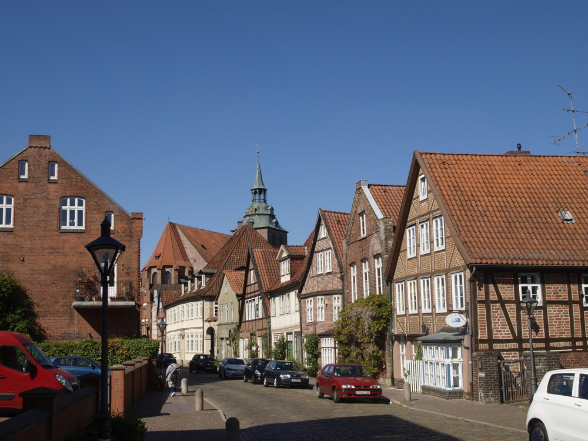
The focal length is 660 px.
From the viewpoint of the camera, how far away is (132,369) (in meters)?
20.9

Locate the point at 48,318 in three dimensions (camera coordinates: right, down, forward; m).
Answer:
(-12.89, 5.17, 34.62)

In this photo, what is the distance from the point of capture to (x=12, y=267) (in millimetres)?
34594

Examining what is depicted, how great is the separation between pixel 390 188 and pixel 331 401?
45.5 feet

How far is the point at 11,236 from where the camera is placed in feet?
114

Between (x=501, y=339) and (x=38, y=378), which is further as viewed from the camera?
(x=501, y=339)

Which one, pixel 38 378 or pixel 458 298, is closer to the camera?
pixel 38 378

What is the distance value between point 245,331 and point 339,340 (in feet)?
70.8

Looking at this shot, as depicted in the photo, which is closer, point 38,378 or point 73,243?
point 38,378

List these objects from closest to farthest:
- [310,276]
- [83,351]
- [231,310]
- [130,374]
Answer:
[130,374] → [83,351] → [310,276] → [231,310]

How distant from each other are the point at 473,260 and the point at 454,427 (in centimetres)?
770

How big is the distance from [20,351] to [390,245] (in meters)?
18.7

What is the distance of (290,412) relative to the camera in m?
19.6

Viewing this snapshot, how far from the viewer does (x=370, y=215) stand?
3219cm

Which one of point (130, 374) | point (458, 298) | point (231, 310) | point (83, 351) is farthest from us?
point (231, 310)

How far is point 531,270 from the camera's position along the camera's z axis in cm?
2306

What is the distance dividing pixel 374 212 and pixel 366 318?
5.11 m

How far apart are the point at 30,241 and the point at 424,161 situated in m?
21.3

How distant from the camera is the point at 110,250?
11.0m

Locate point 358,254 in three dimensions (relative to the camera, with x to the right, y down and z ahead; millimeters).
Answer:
(3327, 1731, 33781)

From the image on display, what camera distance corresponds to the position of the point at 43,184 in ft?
116

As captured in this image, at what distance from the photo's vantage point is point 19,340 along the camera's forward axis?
15969 mm

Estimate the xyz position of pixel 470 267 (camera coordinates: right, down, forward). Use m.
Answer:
(6.01, 1.61, 22.45)
